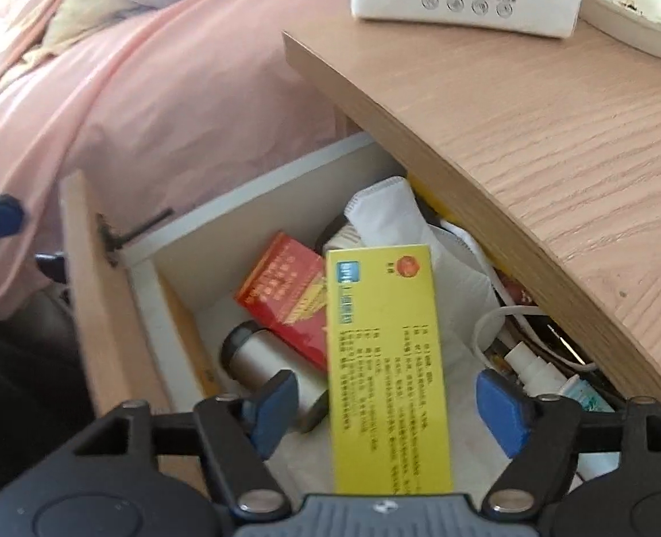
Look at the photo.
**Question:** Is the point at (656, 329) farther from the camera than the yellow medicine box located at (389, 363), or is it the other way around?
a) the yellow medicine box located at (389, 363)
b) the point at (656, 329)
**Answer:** a

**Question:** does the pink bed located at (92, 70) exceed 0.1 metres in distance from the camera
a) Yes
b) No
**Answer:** a

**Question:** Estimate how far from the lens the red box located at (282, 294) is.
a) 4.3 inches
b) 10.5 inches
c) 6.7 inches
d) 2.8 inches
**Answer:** b

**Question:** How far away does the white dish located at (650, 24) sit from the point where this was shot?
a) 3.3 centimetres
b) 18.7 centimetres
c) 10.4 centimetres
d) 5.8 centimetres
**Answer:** b

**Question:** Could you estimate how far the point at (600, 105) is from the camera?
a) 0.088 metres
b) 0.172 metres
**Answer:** b

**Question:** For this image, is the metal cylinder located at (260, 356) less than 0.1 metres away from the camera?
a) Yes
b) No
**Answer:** b

